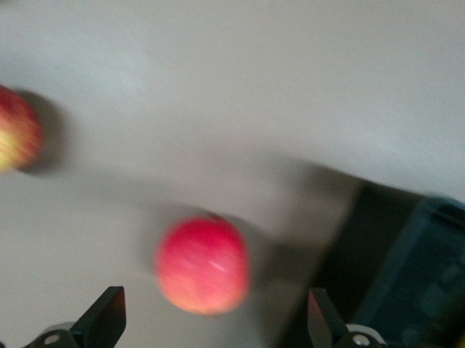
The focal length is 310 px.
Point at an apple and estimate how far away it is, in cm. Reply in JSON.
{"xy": [1, 127], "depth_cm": 21.6}
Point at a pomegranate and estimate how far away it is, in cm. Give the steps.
Pixel: (202, 265)
Endpoints: (202, 217), (202, 314)
Size in the image = 314 - 217 = 97 px
Real size: about 7.6 cm
Distance = focal length * real size / size in the image = 310 * 7.6 / 97 = 24.3 cm
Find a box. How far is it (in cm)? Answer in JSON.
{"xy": [426, 265], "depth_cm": 31.2}
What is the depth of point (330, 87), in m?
0.272
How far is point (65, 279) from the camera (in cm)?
30.2
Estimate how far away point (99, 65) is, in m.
0.261
